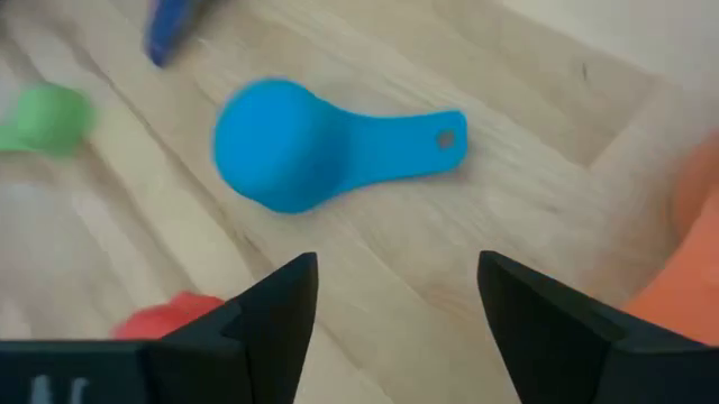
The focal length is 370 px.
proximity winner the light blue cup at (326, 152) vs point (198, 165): the light blue cup at (326, 152)
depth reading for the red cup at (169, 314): 19 cm
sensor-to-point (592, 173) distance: 16 cm
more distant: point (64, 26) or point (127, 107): point (64, 26)
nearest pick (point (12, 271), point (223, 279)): point (223, 279)
